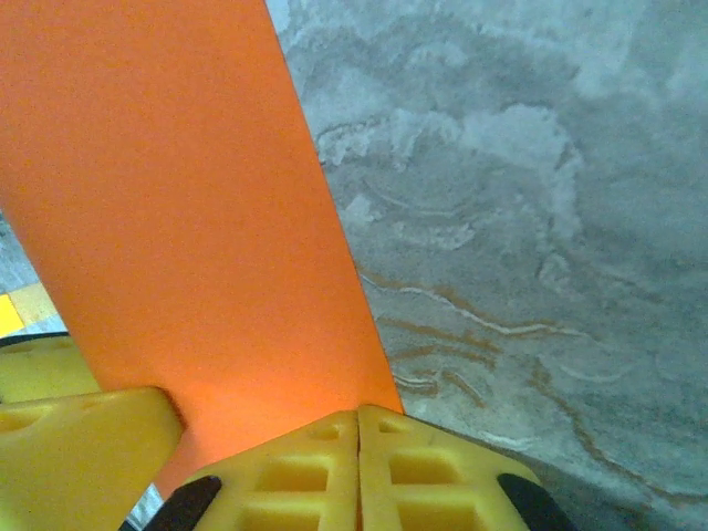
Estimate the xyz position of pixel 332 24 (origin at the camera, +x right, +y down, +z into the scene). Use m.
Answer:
(-0.003, -0.035, 0.061)

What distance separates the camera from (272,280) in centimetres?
8.7

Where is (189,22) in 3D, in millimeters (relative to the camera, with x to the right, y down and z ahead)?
(-29, -42, 74)

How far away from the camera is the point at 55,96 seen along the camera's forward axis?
9.2 centimetres

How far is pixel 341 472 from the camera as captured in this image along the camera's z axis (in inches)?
2.56

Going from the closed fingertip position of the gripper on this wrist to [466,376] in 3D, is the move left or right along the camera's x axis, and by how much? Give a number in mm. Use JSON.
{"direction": "right", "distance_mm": 17}

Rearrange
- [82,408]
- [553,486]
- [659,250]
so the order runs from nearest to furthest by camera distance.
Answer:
[659,250] < [553,486] < [82,408]

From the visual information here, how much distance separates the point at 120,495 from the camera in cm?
9.1

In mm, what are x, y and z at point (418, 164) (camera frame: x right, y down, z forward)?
(9, -14, 61)

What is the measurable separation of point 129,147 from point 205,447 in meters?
0.078

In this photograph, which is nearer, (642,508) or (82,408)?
(642,508)

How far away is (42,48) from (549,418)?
11.8 centimetres

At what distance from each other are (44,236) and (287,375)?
7.2 cm

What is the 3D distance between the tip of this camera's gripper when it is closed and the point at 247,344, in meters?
0.031

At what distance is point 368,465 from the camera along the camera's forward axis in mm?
67

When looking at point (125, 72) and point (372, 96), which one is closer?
point (372, 96)

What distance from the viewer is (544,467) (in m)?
0.068

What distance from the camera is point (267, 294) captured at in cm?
8.8

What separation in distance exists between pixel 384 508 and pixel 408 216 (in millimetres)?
41

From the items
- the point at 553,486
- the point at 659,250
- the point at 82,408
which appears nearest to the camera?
the point at 659,250

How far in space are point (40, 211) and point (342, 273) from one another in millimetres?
81

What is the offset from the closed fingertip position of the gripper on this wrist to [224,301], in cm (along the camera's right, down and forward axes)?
(-3.0, -2.8, 0.0)

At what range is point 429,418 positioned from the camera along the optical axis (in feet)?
0.264

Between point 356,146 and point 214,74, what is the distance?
3.1 cm

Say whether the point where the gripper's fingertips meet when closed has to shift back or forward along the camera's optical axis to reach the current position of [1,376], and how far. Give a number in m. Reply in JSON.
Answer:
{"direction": "forward", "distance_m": 0.035}

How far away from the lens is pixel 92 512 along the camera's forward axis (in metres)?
0.085
